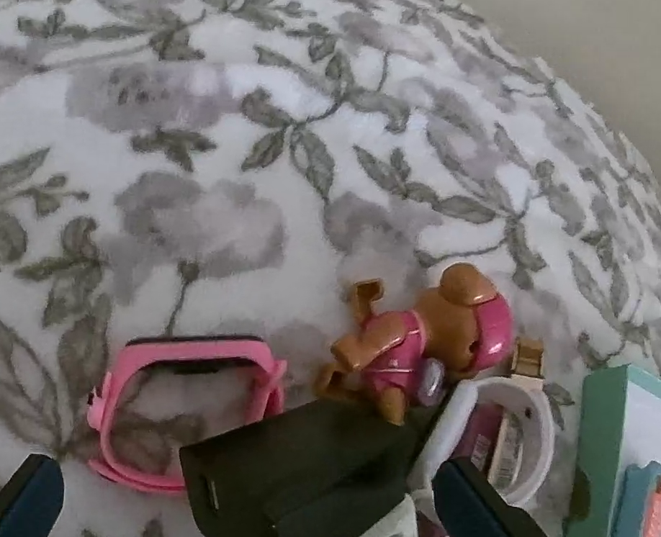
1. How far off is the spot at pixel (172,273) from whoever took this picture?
6.1 inches
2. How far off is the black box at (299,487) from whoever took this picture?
3.5 inches
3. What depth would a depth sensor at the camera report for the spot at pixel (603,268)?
9.8 inches
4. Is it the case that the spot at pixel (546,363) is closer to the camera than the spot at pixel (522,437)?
no
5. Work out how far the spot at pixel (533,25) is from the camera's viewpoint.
14.3 inches
